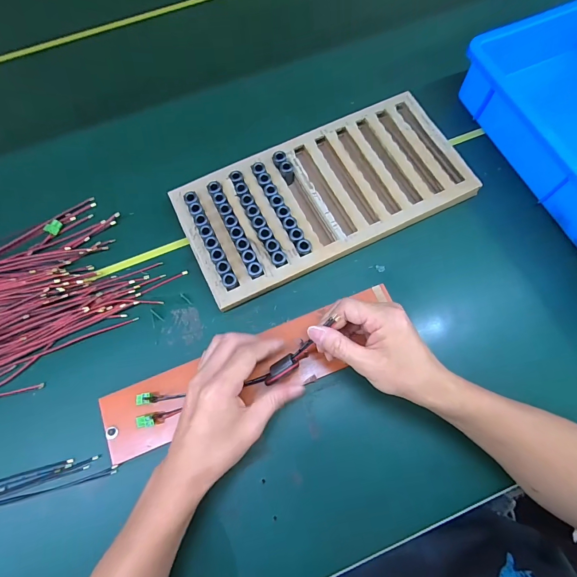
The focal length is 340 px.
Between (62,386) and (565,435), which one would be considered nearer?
(565,435)

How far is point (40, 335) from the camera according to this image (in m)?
0.404

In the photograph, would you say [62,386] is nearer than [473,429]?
No

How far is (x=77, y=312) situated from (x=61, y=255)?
8.4 centimetres

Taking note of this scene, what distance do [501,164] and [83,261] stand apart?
0.560 m

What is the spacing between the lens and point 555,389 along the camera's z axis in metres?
0.409

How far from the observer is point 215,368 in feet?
1.041

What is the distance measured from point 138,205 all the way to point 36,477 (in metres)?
0.333

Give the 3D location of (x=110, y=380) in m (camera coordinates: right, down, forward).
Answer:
(-0.208, 0.108, 0.401)

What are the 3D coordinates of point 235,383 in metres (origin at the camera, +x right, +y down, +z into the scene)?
(-0.048, 0.085, 0.309)

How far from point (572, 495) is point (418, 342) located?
178 millimetres

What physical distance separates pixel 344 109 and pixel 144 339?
0.431 meters

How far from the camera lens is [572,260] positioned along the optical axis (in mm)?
421

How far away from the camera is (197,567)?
324 millimetres

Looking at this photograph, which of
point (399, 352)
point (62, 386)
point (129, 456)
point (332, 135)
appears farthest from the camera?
point (332, 135)

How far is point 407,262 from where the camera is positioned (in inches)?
16.70

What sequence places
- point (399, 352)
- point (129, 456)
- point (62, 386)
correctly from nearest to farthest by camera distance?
point (399, 352) < point (129, 456) < point (62, 386)

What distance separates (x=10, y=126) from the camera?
0.561 m

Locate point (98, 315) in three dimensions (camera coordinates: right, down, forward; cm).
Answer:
(-22.4, 3.2, 40.6)

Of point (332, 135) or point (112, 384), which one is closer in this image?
point (112, 384)

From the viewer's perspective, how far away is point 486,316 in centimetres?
41.1

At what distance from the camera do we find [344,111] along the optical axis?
517 millimetres

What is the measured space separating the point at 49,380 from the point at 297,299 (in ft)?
0.990
